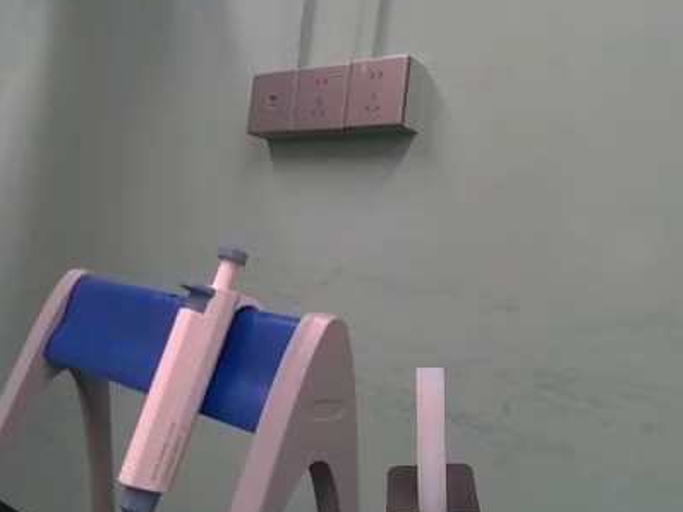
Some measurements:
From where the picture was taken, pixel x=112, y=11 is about 1268 millimetres away.
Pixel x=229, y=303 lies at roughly 407 millimetres from the camera.
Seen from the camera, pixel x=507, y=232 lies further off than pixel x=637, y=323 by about 96 millimetres.
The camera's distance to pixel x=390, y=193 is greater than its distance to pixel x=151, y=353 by 374 millimetres.
